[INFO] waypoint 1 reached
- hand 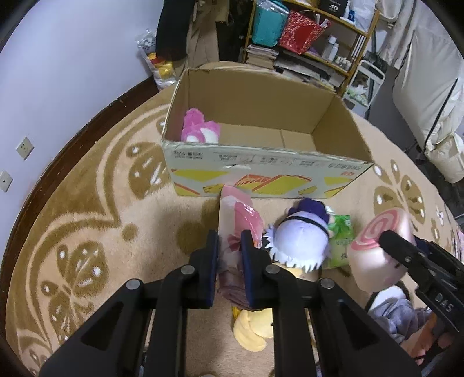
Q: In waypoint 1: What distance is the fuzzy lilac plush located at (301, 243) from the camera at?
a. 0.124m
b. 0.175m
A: b
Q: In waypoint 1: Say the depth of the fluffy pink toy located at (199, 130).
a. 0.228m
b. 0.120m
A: a
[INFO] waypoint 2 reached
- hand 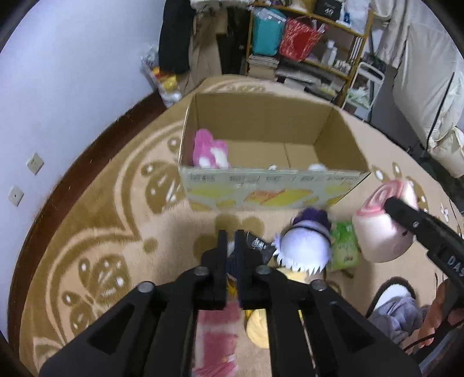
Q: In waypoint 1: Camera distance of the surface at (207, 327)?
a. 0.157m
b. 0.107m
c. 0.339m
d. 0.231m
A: a
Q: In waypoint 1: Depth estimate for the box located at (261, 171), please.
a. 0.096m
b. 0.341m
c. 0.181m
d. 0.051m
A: c
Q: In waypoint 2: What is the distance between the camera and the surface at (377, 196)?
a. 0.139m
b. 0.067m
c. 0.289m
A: a
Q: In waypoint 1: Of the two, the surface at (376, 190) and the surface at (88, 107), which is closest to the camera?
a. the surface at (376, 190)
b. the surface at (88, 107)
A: a
